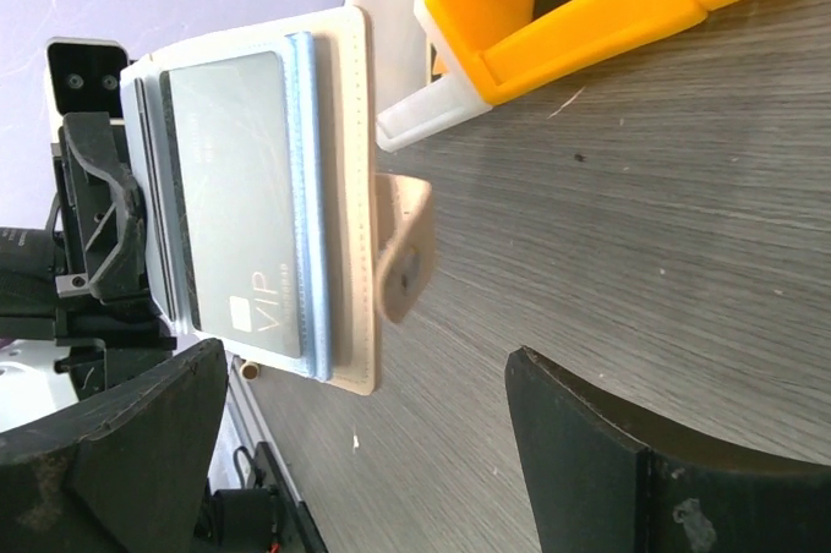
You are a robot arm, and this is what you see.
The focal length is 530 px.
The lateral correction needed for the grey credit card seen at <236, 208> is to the left.
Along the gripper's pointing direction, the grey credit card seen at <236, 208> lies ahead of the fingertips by 4 centimetres.
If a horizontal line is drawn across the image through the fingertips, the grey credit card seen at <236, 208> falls above it.
